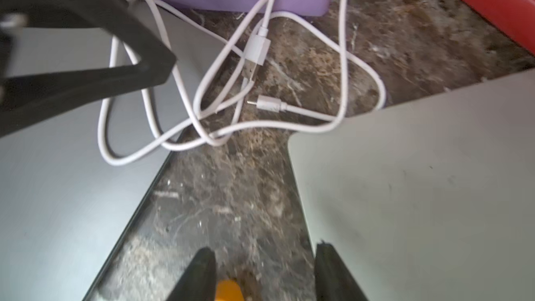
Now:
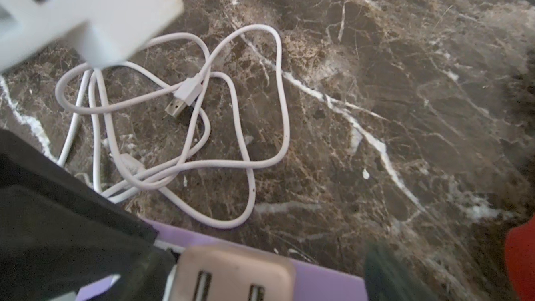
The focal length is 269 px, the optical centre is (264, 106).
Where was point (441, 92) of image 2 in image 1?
out of view
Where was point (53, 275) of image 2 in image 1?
moved
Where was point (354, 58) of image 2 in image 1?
out of view
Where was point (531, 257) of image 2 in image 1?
out of view
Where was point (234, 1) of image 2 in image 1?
out of view
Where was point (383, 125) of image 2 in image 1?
out of view
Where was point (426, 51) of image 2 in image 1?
out of view
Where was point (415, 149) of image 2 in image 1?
out of view
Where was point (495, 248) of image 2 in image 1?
out of view
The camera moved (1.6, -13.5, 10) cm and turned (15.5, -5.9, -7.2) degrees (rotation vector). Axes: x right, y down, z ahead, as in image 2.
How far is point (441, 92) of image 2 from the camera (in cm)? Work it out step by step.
Match in image 1: out of view, so can't triangulate
Depth by eye ≈ 20.2 cm
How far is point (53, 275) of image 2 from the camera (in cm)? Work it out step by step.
Match in image 1: it moved, so can't triangulate
Depth by eye ≈ 7.0 cm
